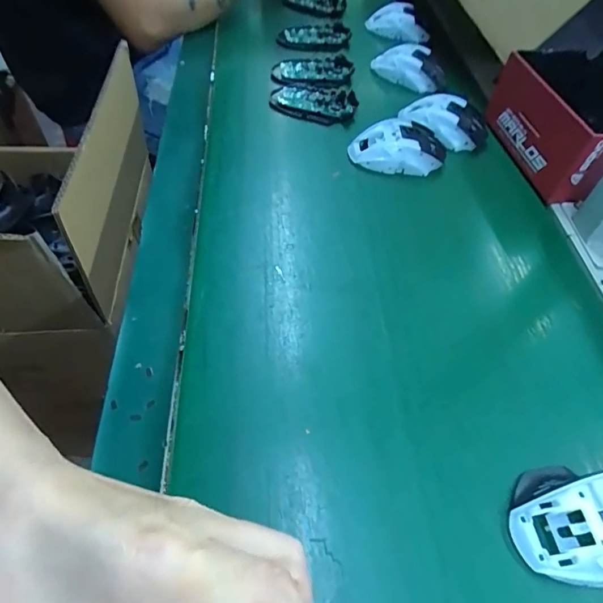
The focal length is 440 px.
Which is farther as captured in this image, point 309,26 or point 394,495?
point 309,26

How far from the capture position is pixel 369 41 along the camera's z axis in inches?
27.60

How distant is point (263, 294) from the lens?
0.40m

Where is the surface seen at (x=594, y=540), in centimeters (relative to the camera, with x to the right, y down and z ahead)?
(18.4, 15.0, 27.5)

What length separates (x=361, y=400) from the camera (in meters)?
0.34

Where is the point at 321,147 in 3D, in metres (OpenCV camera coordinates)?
(0.024, -0.190, 0.538)

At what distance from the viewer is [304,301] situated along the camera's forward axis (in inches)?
15.75

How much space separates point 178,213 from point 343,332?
209 millimetres

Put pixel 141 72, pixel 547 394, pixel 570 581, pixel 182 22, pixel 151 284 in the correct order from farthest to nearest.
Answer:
1. pixel 141 72
2. pixel 182 22
3. pixel 547 394
4. pixel 151 284
5. pixel 570 581

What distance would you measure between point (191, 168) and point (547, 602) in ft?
1.61

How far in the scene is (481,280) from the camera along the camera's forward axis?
540 millimetres

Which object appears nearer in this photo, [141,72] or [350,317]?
[350,317]

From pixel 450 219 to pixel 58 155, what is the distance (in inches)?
25.09

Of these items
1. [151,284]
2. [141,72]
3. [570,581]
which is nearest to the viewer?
[570,581]

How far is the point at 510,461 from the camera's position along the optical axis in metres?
0.35

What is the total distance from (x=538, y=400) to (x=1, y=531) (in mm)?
451

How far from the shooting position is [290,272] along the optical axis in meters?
0.42

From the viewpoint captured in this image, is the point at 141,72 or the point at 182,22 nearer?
the point at 182,22

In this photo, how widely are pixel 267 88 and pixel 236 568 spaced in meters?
0.59

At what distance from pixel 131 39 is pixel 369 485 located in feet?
2.51

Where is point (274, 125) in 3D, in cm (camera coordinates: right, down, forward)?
(-3.6, -22.8, 56.9)

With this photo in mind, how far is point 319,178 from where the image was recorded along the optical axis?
495 millimetres

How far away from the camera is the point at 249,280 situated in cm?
40.9
